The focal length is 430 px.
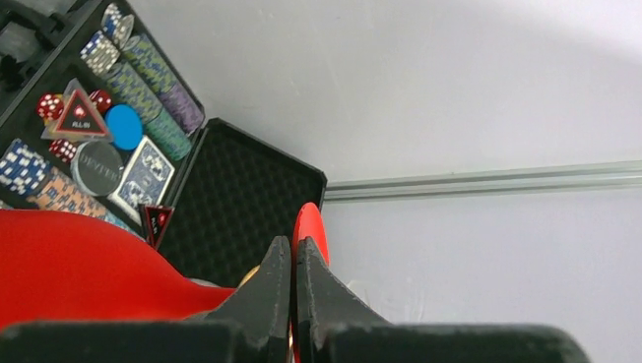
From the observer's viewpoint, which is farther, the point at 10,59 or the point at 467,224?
the point at 467,224

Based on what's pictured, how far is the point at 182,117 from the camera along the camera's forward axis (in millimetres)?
553

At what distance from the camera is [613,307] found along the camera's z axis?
552 mm

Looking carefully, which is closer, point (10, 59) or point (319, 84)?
point (10, 59)

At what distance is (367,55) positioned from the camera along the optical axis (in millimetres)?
572

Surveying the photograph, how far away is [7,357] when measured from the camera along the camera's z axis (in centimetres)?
3.1

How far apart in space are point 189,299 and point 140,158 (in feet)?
1.166

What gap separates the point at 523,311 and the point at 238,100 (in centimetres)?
51.3

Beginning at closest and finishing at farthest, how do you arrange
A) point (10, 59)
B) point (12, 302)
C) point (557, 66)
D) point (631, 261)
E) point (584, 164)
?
point (12, 302), point (10, 59), point (557, 66), point (631, 261), point (584, 164)

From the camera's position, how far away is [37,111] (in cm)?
37.6

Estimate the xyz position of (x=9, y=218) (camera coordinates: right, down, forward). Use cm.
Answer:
(-13.7, 1.6, 17.8)

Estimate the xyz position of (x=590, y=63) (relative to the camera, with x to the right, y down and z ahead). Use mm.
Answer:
(324, -142, 533)

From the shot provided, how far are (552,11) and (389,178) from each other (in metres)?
0.358

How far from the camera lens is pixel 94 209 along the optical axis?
40.5 centimetres

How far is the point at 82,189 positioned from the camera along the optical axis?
1.317 feet

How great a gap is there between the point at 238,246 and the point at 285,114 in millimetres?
229

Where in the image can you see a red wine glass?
(12, 284)

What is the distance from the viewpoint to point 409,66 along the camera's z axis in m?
0.575
